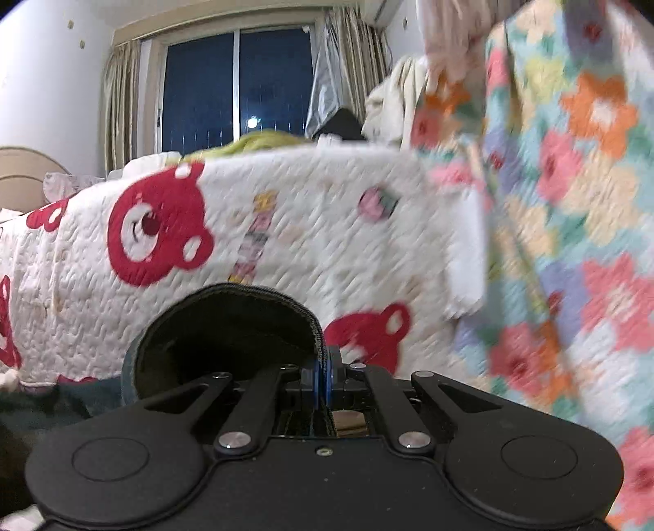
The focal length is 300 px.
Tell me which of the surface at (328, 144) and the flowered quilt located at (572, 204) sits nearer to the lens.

The flowered quilt located at (572, 204) is the nearer one.

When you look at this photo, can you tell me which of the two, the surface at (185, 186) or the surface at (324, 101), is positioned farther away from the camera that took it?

The surface at (324, 101) lies farther out.

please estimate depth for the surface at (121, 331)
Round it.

Close to 0.49 metres.

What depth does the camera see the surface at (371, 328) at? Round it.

Around 0.54 metres.

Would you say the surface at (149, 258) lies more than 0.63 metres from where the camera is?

no

